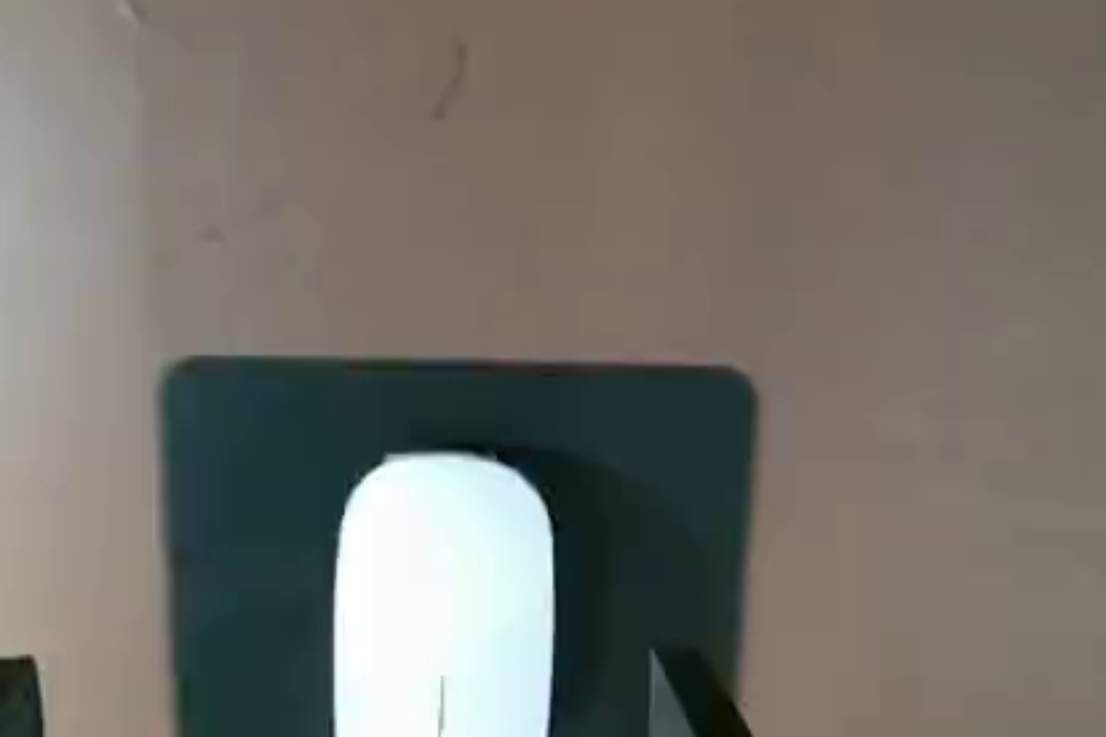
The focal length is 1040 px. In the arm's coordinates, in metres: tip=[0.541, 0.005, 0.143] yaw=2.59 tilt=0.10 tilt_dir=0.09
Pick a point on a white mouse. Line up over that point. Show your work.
White mouse: pixel (442, 604)
Going straight down, the gripper lands at: (422, 403)
Gap right in the picture ≈ 0.007 m
Gap up in the picture ≈ -0.047 m
Picture right, in the arm's axes = (cos(yaw), sin(yaw)) = (cos(2.59), sin(2.59)) = (-0.852, 0.524)
Picture up, in the arm's axes = (-sin(yaw), cos(yaw)) = (-0.524, -0.852)
Move = gap right × picture right + gap up × picture up = 0.007 × (-0.852, 0.524) + (-0.047) × (-0.524, -0.852) = (0.019, 0.044) m
New position = tip + move = (0.541, 0.005) + (0.019, 0.044) = (0.560, 0.049) m
Length of the move = √(0.019² + 0.044²) = 0.048 m
Lined up before moving (within 0.02 m)? 0.048 ≥ 0.02, so no
